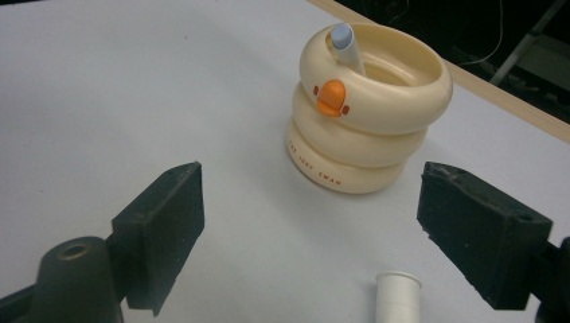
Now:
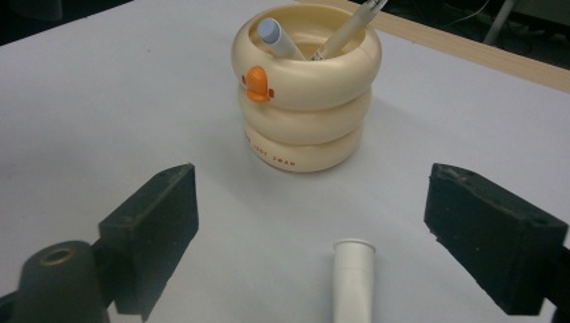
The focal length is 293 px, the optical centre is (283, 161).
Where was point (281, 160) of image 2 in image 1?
[327, 177]
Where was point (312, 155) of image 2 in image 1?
[360, 178]
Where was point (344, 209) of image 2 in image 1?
[383, 237]
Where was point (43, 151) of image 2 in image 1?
[68, 123]
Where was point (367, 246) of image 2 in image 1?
[414, 282]
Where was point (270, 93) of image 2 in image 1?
[344, 109]
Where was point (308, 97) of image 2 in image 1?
[381, 121]
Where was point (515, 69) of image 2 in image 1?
[539, 123]
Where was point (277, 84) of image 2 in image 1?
[353, 101]
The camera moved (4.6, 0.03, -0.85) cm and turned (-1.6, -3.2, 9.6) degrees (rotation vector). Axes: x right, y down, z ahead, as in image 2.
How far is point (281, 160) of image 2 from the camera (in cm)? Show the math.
In image 1: (327, 177)
Lens distortion: small
With the camera's turn undone = (327, 177) rotated by (1.6, 3.2, -9.6) degrees = (345, 160)
Shift in x = 345 - 281 = 64 px
Pixels from centre = 345 - 283 = 62 px
Depth = (focal length * move right - pixels from centre * move ahead) / shift = (293 * 4.6 - 62 * (-0.85)) / 64 = (1347.8 - (-52.7)) / 64 = 1400.5 / 64 = 21.9 cm
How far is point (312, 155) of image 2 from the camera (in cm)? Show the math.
In image 1: (360, 178)
Lens distortion: small
With the camera's turn undone = (360, 178) rotated by (1.6, 3.2, -9.6) degrees = (379, 155)
Shift in x = 379 - 312 = 67 px
Pixels from centre = 379 - 283 = 96 px
Depth = (focal length * move right - pixels from centre * move ahead) / shift = (293 * 4.6 - 96 * (-0.85)) / 67 = (1347.8 - (-81.6)) / 67 = 1429.4 / 67 = 21.3 cm
